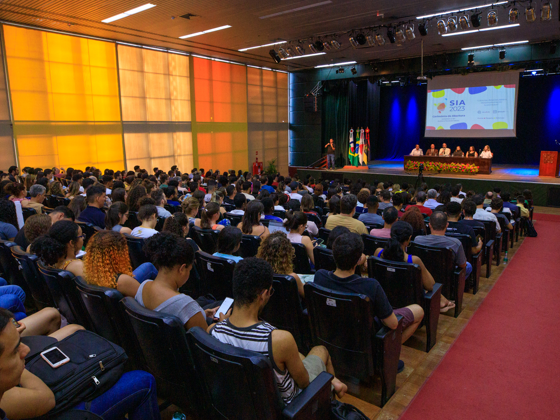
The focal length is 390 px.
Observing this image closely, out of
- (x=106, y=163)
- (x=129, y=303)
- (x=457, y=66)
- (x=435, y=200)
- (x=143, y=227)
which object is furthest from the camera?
(x=457, y=66)

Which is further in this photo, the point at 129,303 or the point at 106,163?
the point at 106,163

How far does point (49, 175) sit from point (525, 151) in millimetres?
18513

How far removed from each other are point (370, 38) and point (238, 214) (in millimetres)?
7079

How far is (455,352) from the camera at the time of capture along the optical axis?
11.5 ft

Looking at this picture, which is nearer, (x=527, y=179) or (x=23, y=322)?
(x=23, y=322)

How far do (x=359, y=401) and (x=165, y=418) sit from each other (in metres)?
1.34

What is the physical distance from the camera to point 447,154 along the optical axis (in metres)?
15.5

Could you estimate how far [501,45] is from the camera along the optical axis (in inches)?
515

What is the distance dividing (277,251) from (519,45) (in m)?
14.0

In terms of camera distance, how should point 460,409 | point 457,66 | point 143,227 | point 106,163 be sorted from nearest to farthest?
point 460,409, point 143,227, point 106,163, point 457,66

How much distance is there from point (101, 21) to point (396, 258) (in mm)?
9832

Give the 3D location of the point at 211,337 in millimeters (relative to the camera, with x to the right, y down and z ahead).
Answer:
(-331, 603, 1845)

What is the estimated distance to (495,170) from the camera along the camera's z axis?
651 inches

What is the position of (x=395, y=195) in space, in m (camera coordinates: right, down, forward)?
(1.64, -0.22, 5.64)

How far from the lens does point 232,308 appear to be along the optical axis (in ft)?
7.25

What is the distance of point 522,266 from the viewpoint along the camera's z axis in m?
6.13

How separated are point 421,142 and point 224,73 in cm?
1049

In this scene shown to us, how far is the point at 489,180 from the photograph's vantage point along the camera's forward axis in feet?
42.4

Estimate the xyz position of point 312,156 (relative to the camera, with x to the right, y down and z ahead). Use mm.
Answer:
(1539, -2591, 18682)

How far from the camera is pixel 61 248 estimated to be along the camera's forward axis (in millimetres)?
2701

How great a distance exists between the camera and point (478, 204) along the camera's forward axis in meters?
6.50

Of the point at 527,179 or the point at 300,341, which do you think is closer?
the point at 300,341
